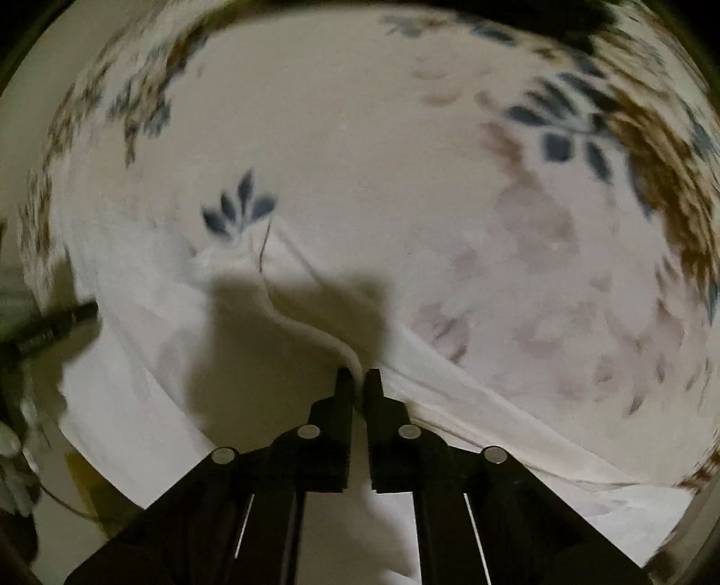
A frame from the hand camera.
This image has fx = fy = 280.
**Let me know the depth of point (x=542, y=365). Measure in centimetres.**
About 11.6 centimetres from the camera.

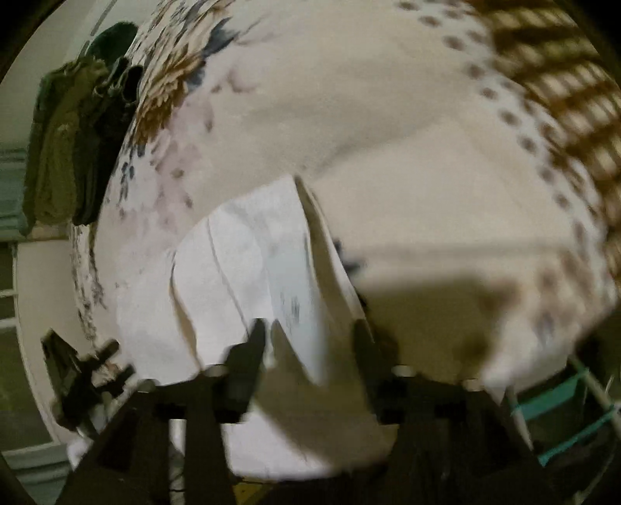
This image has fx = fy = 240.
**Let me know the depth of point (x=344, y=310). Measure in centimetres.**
About 11.8 centimetres from the camera.

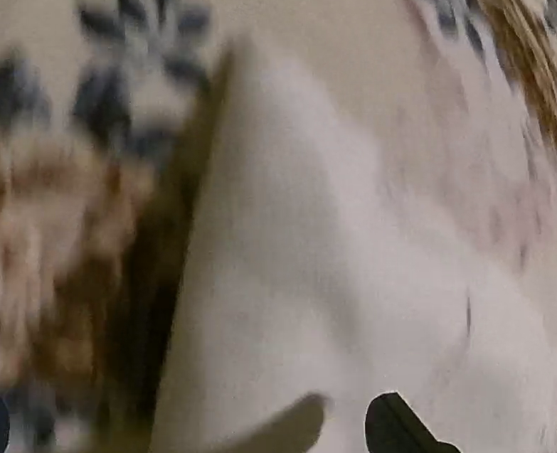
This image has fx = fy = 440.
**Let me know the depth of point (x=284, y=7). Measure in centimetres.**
About 15.6 centimetres from the camera.

